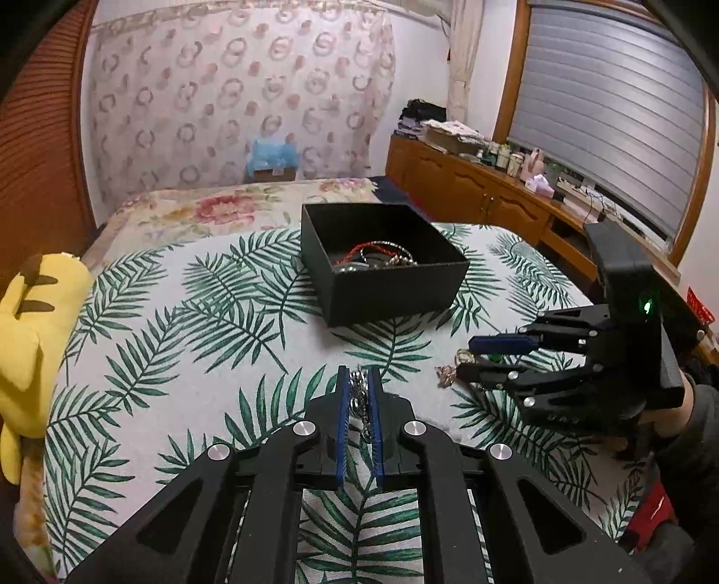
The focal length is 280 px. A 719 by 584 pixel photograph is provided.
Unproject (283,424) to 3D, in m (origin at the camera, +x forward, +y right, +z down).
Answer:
(0.158, -0.048, 0.074)

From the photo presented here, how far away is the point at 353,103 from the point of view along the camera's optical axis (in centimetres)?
168.3

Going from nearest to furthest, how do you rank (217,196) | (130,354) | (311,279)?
(130,354)
(311,279)
(217,196)

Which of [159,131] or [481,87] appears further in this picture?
[481,87]

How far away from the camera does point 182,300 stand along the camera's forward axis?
22.2 centimetres

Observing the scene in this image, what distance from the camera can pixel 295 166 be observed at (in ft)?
5.739

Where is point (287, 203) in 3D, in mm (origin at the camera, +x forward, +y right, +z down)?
(1100, -307, -439)

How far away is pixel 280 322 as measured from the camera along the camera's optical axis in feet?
0.730

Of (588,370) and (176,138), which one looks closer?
(588,370)

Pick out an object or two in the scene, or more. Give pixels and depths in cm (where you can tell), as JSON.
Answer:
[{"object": "black jewelry box", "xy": [395, 287], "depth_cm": 21.8}, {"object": "yellow plush toy", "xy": [27, 341]}, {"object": "silver hair comb", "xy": [359, 397]}, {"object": "small rose-gold earring", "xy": [445, 375], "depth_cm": 20.2}, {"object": "palm-leaf tablecloth", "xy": [188, 323], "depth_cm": 20.4}, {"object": "red cord bracelet", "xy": [373, 246]}]

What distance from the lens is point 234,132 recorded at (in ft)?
4.994

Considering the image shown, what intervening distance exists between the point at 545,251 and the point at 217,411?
1.519 metres

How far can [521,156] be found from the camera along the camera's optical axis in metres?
1.371

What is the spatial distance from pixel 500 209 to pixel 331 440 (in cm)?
156.6

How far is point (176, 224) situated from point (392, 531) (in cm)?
112.1

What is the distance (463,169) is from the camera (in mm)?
1466

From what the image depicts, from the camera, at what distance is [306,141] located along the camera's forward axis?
179.0 cm

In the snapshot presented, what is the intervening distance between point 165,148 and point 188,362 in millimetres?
2020
